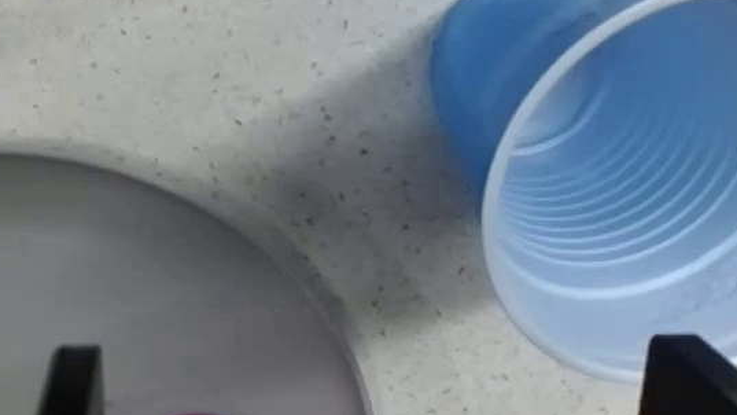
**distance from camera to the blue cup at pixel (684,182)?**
I'd say 29 cm.

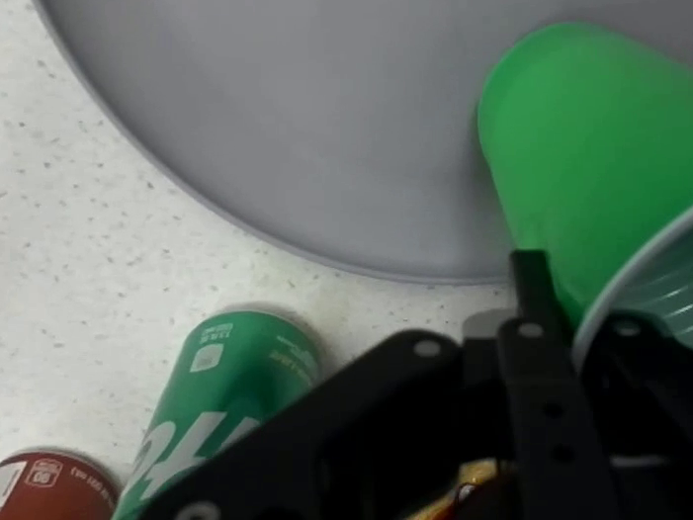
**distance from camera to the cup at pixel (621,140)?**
I'd say 14 cm.

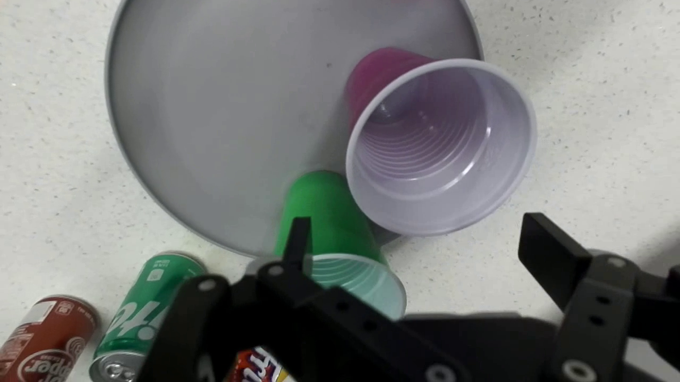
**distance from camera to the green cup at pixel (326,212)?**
I'd say 25 cm.

